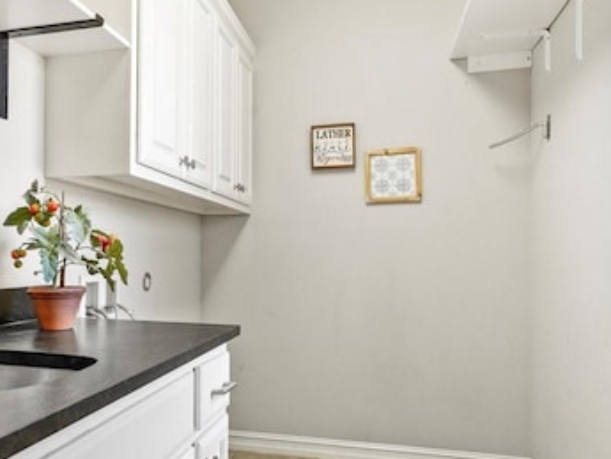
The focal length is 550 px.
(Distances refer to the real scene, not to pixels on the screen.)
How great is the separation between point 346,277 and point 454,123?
0.95m

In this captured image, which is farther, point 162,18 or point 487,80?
point 487,80

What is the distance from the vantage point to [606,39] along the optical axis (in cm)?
202

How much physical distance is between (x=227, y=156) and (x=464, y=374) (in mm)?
1625

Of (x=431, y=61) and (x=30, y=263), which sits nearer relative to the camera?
(x=30, y=263)

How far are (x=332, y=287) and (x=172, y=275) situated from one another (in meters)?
0.87

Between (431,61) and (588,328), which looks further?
(431,61)

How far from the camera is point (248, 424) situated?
3.02m

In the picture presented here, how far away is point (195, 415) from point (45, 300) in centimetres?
50

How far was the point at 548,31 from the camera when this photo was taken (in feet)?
8.76

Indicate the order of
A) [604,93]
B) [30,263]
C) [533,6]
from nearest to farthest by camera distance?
[30,263] < [604,93] < [533,6]

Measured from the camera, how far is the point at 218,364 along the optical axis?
138 centimetres

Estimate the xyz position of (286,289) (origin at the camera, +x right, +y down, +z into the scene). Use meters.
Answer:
(-0.12, 0.34, 3.04)

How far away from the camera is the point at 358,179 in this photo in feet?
9.87

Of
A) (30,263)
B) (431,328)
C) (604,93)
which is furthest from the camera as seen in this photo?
(431,328)

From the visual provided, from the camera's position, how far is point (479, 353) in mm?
2866

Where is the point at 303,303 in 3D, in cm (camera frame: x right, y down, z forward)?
(-2, 42, 302)

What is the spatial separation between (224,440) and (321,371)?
160 centimetres

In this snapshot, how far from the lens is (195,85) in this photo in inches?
83.6

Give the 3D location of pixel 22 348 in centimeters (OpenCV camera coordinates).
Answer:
(-60, 25, 107)

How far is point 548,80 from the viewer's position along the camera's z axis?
2629 mm

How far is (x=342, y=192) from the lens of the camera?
3.02 meters

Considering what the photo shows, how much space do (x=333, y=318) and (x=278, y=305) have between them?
0.31 meters
